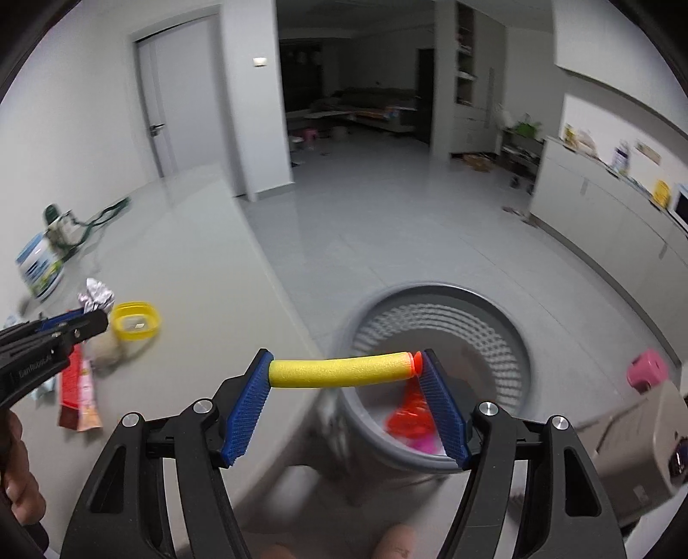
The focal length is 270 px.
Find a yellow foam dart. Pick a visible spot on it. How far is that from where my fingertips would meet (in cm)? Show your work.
Where the fingertips would meet: at (347, 366), depth: about 12.9 cm
Yellow foam dart: at (339, 368), depth: about 11.2 cm
Forward = object depth - fingertip depth = 11.2 - 12.9 = -1.7 cm
Right of the fingertips: about -0.4 cm
Down from the fingertips: about -0.4 cm
Total distance = sqrt(forward^2 + right^2 + down^2) = sqrt((-1.7)^2 + (-0.4)^2 + (-0.4)^2) = 1.8 cm
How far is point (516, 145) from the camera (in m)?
2.84
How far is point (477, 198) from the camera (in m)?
2.24
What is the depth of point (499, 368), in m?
0.34
